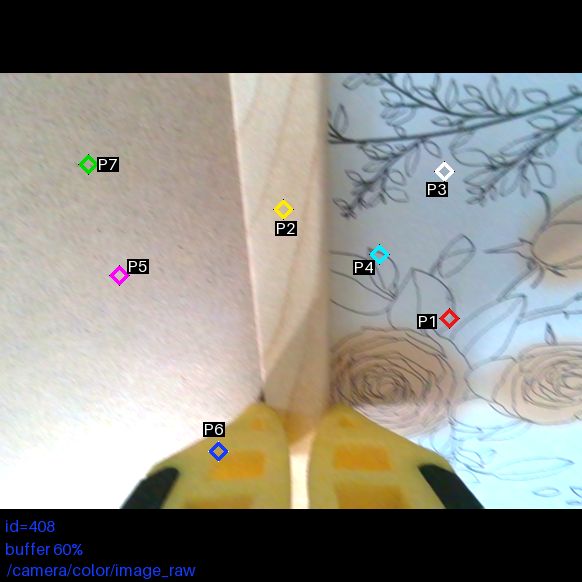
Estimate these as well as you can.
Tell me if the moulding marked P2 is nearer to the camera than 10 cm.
Yes.
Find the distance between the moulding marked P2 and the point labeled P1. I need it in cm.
Approx. 4.8 cm.
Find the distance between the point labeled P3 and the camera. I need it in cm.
Approx. 7.2 cm.
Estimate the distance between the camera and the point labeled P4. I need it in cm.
Approx. 8.1 cm.
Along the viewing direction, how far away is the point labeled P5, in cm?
Approx. 9.3 cm.
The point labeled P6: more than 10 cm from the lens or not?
No.
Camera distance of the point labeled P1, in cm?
Approx. 8.5 cm.
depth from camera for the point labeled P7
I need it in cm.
Approx. 8.2 cm.
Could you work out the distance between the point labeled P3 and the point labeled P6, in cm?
Approx. 7.2 cm.
